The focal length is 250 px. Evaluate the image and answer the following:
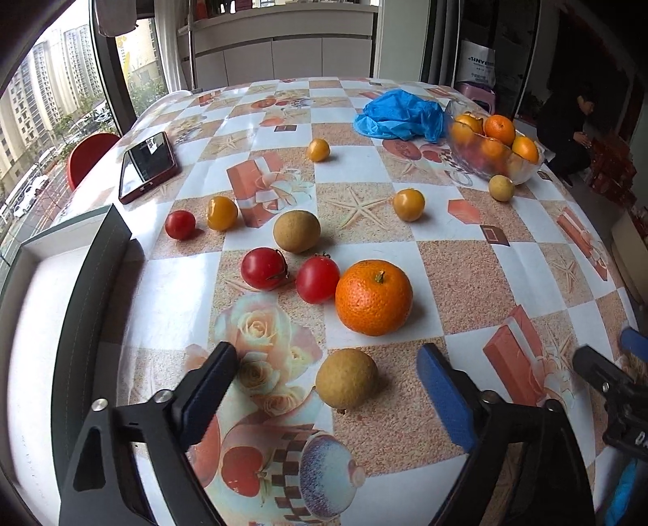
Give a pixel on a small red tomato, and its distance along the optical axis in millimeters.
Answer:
[180,225], 153 millimeters

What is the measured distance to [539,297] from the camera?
13.9cm

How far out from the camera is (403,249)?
159mm

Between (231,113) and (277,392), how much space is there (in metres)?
0.39

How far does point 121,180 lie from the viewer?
0.691ft

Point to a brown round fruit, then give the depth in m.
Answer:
(346, 378), 0.094 m

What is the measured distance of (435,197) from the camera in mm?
191

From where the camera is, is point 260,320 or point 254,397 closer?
point 254,397

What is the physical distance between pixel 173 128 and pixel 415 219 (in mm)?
401

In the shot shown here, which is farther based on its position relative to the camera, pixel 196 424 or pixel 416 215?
pixel 416 215

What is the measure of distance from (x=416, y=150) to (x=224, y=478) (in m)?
0.32

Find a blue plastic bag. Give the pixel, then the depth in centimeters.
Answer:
[399,115], 23.3 centimeters

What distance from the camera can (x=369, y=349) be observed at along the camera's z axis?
12.4cm

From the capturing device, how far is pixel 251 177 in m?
0.20

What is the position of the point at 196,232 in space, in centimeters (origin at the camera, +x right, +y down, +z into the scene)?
(-9.9, -3.3, 16.8)

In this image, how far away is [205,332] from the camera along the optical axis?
12.6 centimetres

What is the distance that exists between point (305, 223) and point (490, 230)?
0.497 ft

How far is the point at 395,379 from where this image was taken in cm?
11.4

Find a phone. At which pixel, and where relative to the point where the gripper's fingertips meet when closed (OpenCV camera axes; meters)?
(148, 166), offset (-0.211, -0.165, 0.088)

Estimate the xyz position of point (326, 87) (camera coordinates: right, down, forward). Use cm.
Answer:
(-0.1, -37.0, 38.7)
